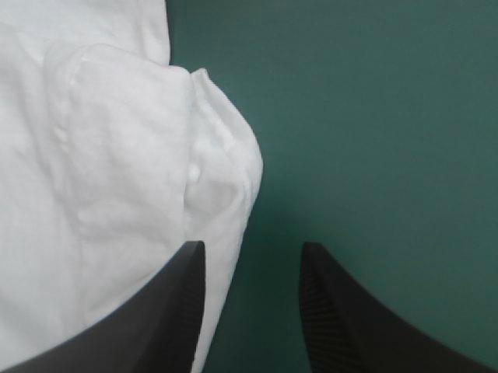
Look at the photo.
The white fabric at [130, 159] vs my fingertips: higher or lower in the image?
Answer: Higher
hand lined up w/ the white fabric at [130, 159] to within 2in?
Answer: Nope
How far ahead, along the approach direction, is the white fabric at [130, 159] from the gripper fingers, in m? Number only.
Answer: 0.096
